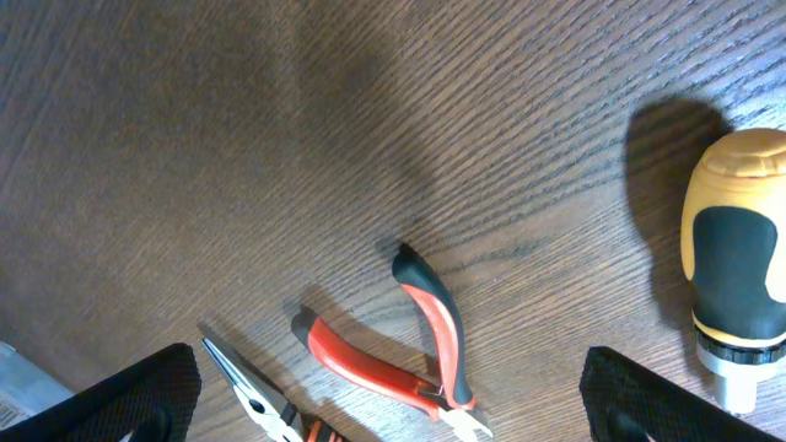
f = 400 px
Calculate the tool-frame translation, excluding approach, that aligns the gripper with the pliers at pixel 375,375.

0.7 centimetres left and 7.2 centimetres down

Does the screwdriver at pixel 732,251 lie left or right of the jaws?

Right

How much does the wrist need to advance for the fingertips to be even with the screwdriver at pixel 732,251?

2.5 centimetres

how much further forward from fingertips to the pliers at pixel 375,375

6.7 centimetres

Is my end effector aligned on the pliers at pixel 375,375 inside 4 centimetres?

Nope

